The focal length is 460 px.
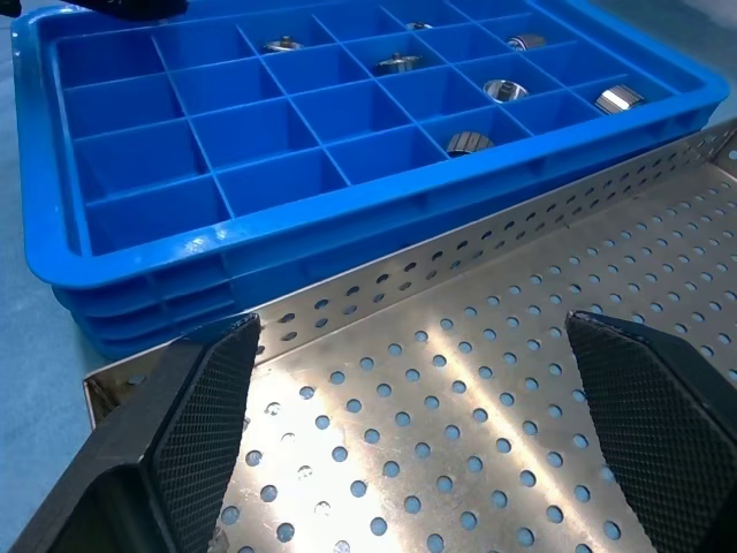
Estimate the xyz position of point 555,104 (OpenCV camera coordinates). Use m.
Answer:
(0.129, -0.113, 0.300)

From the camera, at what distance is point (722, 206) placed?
0.30 meters

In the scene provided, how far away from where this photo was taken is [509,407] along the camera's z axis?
205mm

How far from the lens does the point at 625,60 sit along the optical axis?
31.8 centimetres

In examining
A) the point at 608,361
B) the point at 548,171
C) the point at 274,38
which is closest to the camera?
the point at 608,361

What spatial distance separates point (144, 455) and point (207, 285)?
13.1 cm

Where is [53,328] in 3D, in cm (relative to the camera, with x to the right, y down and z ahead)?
(-14.3, 2.5, 20.9)

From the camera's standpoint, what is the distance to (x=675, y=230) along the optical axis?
285 millimetres

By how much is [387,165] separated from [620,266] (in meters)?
0.15

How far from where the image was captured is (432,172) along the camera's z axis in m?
0.21

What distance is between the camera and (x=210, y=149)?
26.9 centimetres

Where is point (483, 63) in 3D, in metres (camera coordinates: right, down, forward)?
(0.084, -0.146, 0.313)

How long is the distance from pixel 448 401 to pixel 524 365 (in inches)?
1.72

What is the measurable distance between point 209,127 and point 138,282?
0.418 ft

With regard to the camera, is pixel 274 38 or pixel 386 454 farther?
pixel 274 38

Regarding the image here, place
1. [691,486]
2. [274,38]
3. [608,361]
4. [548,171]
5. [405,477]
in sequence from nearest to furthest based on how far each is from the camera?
[691,486] → [608,361] → [405,477] → [548,171] → [274,38]

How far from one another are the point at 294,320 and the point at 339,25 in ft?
0.85

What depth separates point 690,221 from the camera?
0.951 feet

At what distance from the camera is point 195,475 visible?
68 millimetres

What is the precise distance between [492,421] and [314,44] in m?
0.29

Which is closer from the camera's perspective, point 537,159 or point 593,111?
point 537,159

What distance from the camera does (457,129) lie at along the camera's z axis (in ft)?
0.92

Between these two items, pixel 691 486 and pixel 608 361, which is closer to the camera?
pixel 691 486
